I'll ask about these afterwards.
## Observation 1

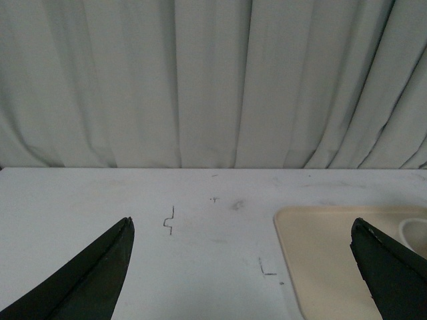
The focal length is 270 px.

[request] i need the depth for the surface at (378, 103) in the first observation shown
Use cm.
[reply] ~50.0 cm.
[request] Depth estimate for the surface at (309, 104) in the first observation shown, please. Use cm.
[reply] ~50.5 cm.
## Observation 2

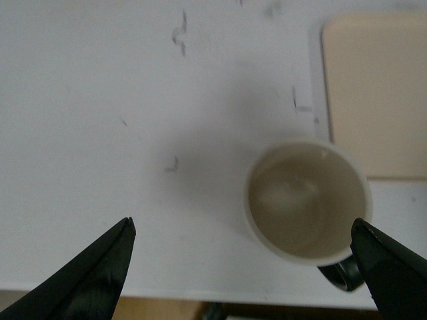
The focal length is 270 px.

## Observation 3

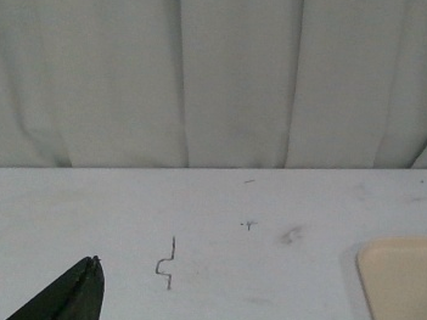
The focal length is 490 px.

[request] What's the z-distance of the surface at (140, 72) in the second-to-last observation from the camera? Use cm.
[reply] ~33.4 cm.
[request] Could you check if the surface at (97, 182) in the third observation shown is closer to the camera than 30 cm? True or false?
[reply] False.
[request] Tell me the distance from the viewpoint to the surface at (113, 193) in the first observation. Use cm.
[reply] ~52.3 cm.
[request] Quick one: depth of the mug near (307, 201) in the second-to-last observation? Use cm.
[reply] ~27.4 cm.
